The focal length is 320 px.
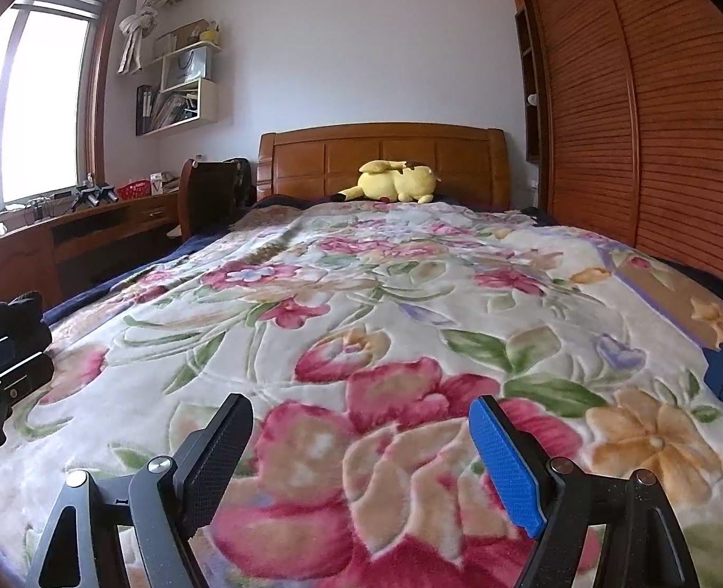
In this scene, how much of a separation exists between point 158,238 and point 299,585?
5.909ft

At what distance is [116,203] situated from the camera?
119.9cm

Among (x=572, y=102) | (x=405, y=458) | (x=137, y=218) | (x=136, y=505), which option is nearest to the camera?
(x=136, y=505)

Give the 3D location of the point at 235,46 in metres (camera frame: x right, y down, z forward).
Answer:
(-0.808, -1.639, 1.607)

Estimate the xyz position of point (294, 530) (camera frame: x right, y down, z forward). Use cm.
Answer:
(-2.9, 9.9, 11.3)

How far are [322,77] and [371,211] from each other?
996 millimetres

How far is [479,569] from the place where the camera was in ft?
0.292

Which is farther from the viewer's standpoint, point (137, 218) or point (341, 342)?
point (137, 218)

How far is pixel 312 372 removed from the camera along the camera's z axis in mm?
240

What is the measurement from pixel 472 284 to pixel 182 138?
2170 millimetres

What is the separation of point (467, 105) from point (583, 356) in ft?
5.999

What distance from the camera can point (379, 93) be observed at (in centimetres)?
165.3

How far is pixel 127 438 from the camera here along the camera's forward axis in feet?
0.507

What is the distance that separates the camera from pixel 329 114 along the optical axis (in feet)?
5.620

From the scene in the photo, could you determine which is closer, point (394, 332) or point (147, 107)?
point (394, 332)

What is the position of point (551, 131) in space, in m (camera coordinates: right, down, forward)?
(0.873, -0.766, 1.226)

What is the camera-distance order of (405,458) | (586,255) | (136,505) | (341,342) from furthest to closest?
(586,255) → (341,342) → (405,458) → (136,505)

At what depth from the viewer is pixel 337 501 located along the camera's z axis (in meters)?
0.129

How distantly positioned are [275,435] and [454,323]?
0.208 m

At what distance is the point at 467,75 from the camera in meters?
1.553

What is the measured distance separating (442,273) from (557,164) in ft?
3.930

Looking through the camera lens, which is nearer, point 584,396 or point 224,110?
point 584,396

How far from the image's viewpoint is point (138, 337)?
30.2 cm
